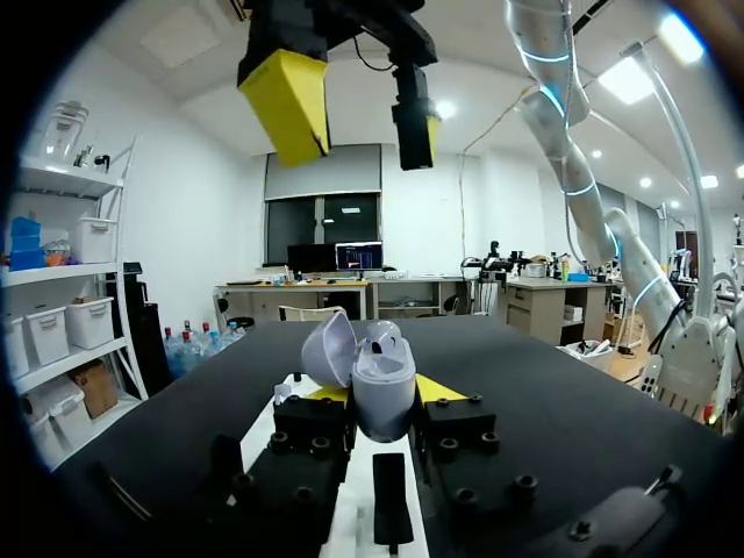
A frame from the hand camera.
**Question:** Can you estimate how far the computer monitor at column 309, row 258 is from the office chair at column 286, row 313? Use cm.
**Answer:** 126.0 cm.

